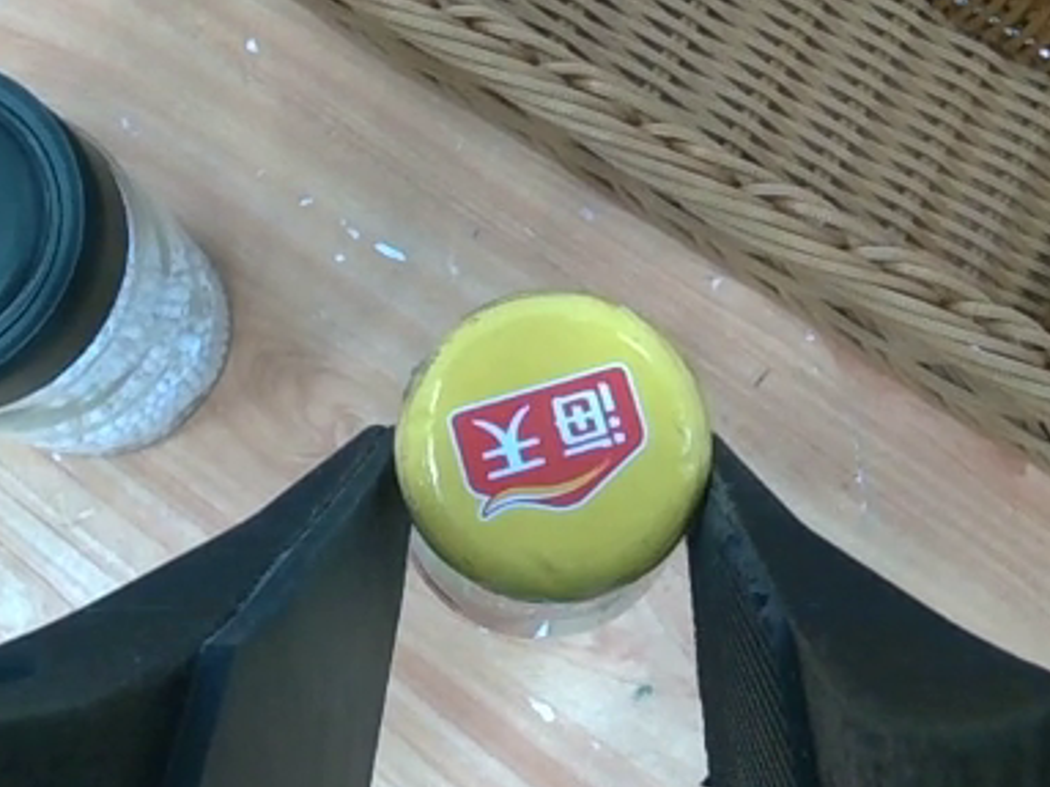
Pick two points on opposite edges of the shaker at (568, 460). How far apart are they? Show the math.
True size ~ 3.4 cm
Edges: (404, 487), (712, 437)
Size in pixels = sqrt((712 - 404)**2 + (487 - 437)**2) = 312 px
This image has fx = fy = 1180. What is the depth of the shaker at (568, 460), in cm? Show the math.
Depth = focal length * true size / size in pixels = 1180 * 3.4 / 312 = 12.9 cm
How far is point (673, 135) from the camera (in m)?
0.266
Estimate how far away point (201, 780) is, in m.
0.070
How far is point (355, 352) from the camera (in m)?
0.312
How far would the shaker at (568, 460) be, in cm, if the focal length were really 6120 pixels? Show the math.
Depth = focal length * true size / size in pixels = 6120 * 3.4 / 312 = 66.7 cm
